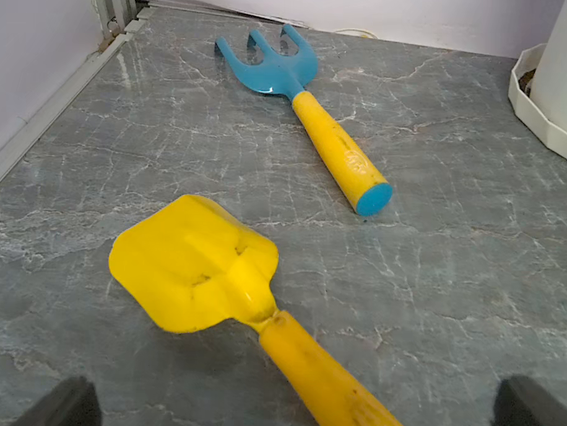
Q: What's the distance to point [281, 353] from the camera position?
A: Point [281, 353] sits about 182 millimeters away.
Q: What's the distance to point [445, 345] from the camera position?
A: Point [445, 345] sits about 212 millimeters away.
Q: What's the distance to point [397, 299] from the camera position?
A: Point [397, 299] sits about 227 millimeters away.
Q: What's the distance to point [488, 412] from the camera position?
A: Point [488, 412] sits about 195 millimeters away.
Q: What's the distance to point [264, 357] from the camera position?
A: Point [264, 357] sits about 205 millimeters away.
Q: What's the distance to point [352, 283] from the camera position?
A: Point [352, 283] sits about 231 millimeters away.
